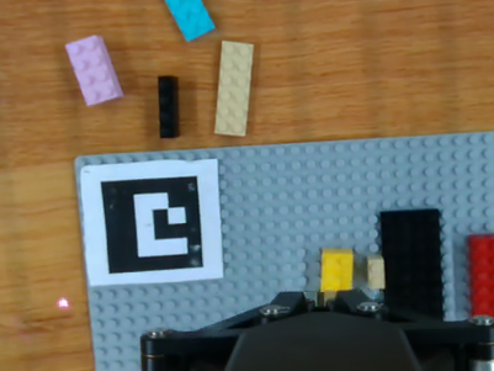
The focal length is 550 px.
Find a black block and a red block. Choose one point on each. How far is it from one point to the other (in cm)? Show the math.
Black block: at (409, 227), depth ≈ 29.9 cm
Red block: at (485, 245), depth ≈ 29.7 cm
Gap across the image ≈ 4.1 cm
Depth gap = 29.9 - 29.7 = 0.2 cm
Total distance = √(gap across the image² + depth gap²) = √(4.1² + 0.2²) = 4.1 cm
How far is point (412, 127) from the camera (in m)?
0.301
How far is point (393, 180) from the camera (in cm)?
30.3
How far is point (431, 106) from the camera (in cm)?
30.0
